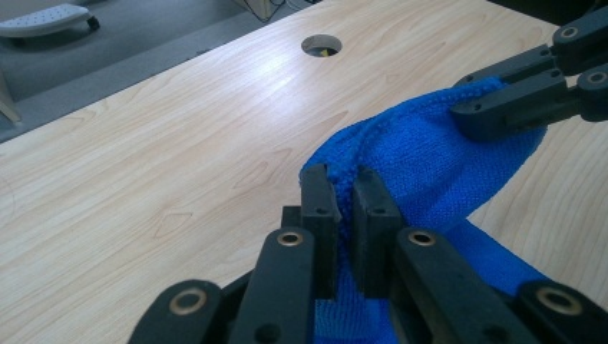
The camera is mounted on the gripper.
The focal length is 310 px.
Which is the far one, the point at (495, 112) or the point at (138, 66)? The point at (138, 66).
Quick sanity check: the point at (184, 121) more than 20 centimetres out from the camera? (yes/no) Yes.
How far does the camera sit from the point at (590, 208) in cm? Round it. 24 centimetres.
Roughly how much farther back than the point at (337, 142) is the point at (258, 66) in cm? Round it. 24 centimetres.
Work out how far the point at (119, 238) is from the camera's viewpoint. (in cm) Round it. 23 centimetres.
